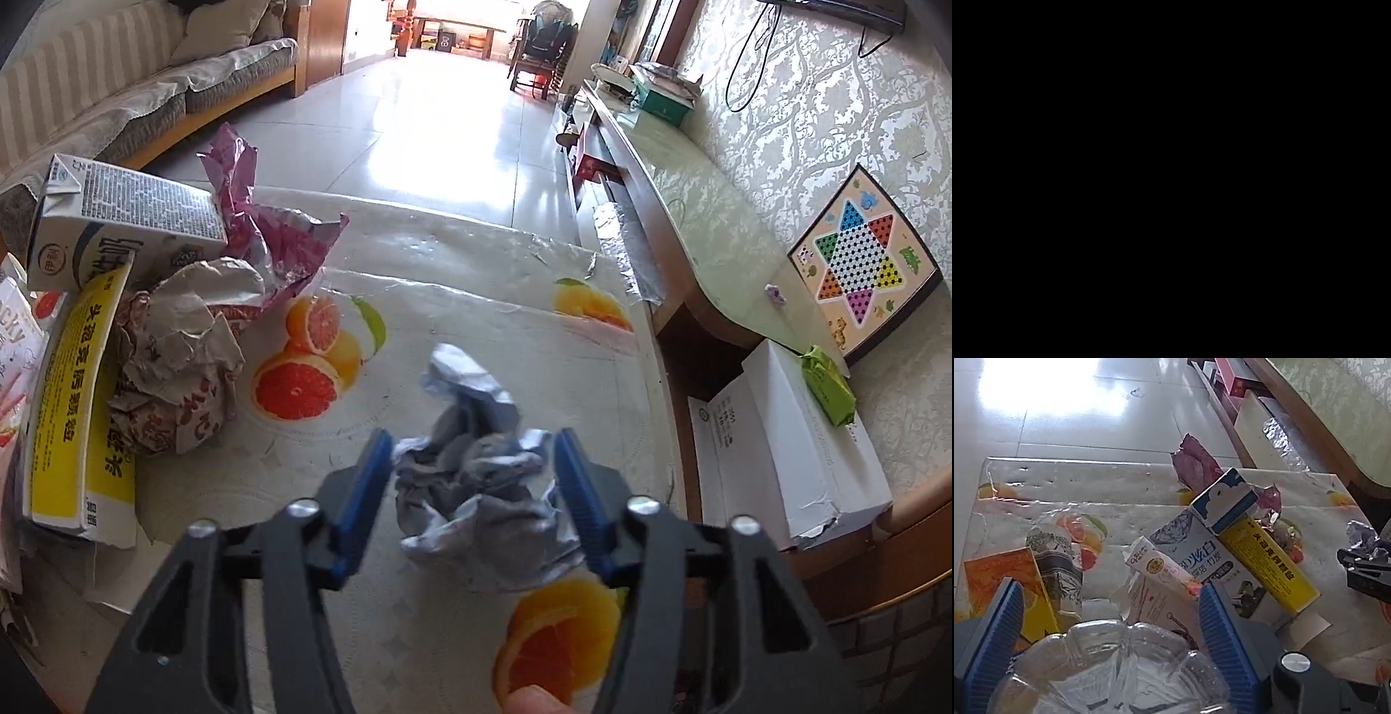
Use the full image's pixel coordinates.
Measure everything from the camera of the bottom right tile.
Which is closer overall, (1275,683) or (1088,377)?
(1275,683)

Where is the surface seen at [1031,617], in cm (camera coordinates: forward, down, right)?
(25.9, 6.0, -9.9)

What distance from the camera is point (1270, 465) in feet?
3.68

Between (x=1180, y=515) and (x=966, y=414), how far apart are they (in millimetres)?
1231

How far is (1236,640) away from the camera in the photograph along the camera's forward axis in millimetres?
93

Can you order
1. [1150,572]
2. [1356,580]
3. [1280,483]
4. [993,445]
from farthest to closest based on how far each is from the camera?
[993,445], [1280,483], [1356,580], [1150,572]

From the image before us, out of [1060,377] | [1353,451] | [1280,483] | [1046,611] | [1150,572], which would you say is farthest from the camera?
[1060,377]

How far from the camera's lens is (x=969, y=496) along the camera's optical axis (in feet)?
3.18

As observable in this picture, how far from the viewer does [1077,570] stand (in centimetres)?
31.4

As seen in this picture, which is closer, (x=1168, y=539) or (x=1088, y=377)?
(x=1168, y=539)

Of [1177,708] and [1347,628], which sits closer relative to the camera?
[1177,708]

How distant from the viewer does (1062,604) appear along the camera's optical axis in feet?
0.93

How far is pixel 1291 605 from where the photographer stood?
12.77 inches

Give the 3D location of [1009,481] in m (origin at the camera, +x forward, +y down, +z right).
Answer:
(0.420, -0.063, -0.191)

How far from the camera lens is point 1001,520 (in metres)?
0.38

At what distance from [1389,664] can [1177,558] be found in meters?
0.27

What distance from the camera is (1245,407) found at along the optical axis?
1283 mm

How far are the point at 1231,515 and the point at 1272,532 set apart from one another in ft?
0.25

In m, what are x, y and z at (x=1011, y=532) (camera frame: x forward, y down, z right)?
(0.369, -0.001, -0.164)

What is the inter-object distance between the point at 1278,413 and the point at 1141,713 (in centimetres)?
117.8

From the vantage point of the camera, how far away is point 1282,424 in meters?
1.08

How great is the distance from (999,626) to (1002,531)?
306 millimetres

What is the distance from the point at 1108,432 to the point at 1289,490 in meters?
0.96
